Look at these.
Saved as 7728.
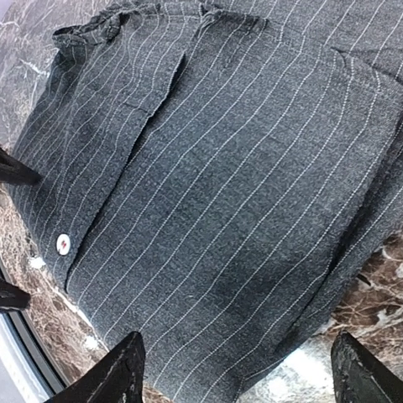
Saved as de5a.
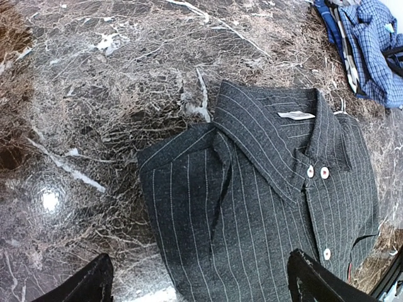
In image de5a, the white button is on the right.
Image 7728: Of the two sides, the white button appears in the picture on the left.
